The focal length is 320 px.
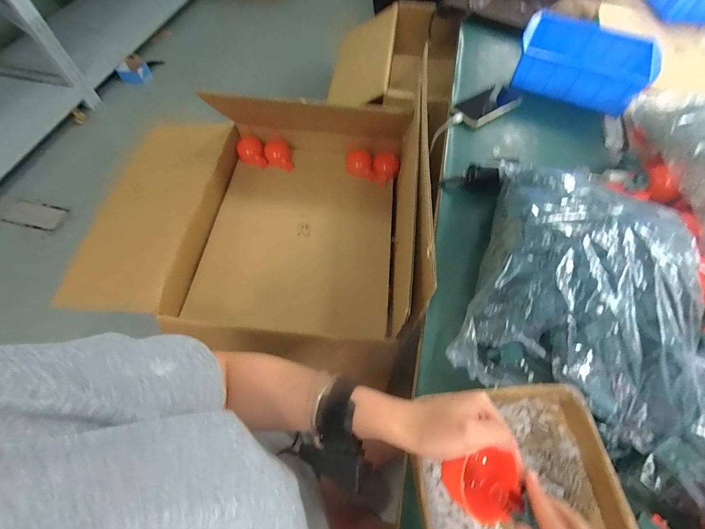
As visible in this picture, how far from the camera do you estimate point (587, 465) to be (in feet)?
1.11

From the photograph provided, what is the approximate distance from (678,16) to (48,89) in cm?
244.8

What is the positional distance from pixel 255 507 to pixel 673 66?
118.8 cm

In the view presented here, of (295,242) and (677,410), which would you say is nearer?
(677,410)

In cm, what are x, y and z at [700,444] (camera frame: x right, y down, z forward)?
(34.8, 18.0, 32.0)

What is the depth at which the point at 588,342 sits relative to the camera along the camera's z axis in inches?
13.89

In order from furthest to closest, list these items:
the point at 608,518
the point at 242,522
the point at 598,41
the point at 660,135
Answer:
1. the point at 598,41
2. the point at 660,135
3. the point at 608,518
4. the point at 242,522

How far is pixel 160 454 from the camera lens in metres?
0.19

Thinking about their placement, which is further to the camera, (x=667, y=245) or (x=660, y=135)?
(x=660, y=135)

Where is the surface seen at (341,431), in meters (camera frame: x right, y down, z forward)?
(-0.011, 0.162, 0.309)

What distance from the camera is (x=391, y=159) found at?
2.417 ft

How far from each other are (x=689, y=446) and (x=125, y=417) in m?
0.51

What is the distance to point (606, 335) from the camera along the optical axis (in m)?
0.35

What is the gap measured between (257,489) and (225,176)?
25.39 inches

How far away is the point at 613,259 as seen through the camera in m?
0.36

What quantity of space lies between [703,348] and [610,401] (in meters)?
0.18

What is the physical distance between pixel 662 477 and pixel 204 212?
74.0cm

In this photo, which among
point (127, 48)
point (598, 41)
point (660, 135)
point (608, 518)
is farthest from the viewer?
point (127, 48)

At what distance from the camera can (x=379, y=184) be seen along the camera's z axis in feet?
2.46

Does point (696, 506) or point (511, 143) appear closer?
point (696, 506)

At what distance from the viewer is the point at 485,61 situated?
0.77 metres

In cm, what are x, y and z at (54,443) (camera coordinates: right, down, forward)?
(-13.8, 8.3, 14.8)

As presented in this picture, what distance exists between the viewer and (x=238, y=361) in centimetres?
34.2
